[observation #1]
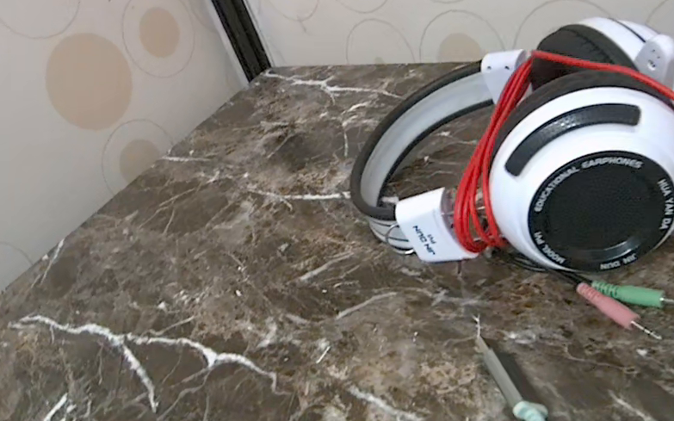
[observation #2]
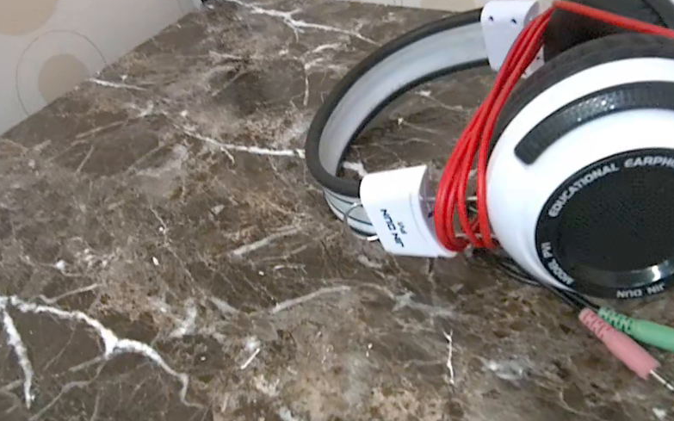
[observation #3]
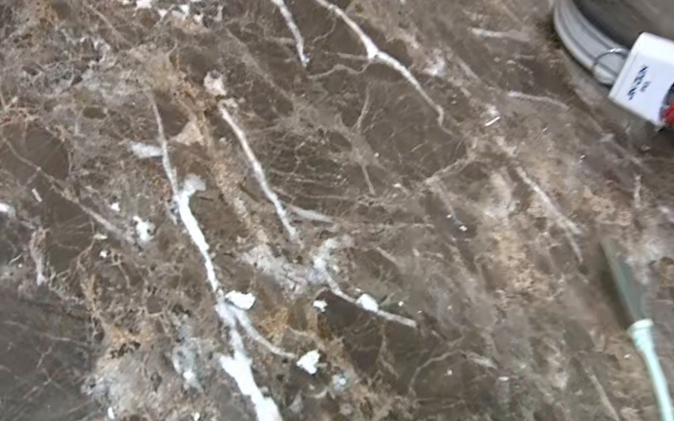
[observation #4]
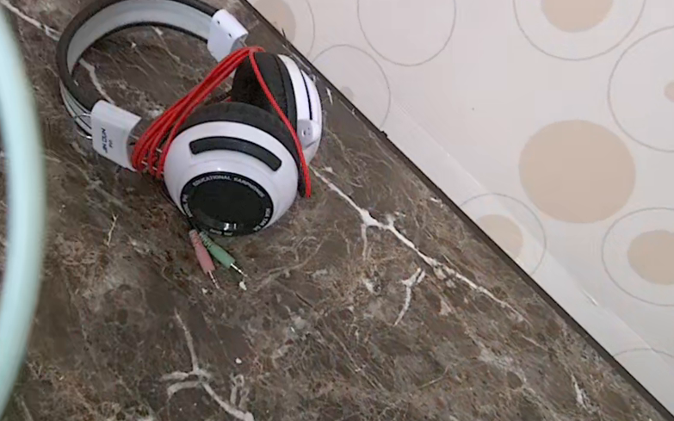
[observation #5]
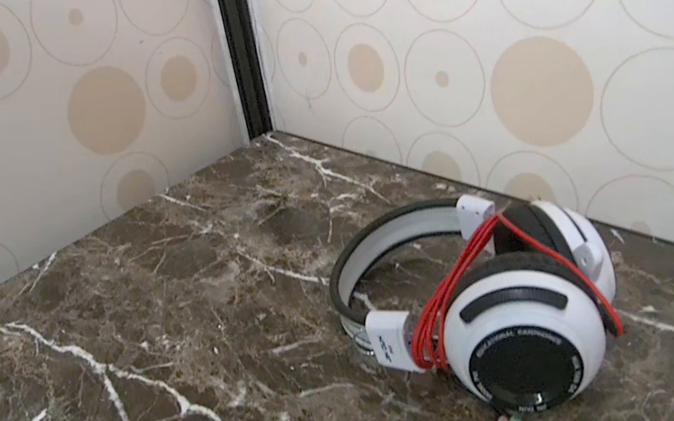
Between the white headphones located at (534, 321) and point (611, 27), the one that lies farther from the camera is point (611, 27).
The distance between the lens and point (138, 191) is 0.789 meters.
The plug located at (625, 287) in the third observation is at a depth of 0.310 meters.
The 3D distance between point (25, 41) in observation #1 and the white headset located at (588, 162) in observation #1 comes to 0.592 meters.
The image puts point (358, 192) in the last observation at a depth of 0.666 meters.
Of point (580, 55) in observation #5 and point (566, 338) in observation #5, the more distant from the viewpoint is point (580, 55) in observation #5.
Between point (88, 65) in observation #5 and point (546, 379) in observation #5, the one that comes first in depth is point (546, 379) in observation #5.
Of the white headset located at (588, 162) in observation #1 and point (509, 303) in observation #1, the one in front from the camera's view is the white headset located at (588, 162) in observation #1.
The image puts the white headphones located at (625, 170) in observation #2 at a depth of 0.201 meters.
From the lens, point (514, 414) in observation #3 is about 0.257 meters away.
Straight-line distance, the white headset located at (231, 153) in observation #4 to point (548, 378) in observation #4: 0.361 meters.
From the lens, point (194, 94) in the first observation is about 0.782 meters away.
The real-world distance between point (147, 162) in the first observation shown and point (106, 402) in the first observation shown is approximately 0.409 meters.
